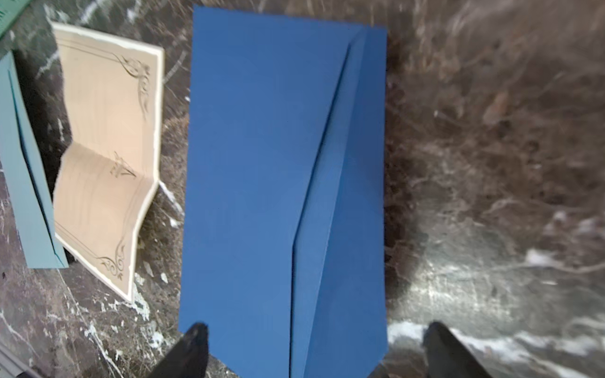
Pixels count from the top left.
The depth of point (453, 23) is 5 inches.
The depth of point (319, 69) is 6 inches.
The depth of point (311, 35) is 6 inches.
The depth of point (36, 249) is 15 inches.
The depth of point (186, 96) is 8 inches.
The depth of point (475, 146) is 5 inches.
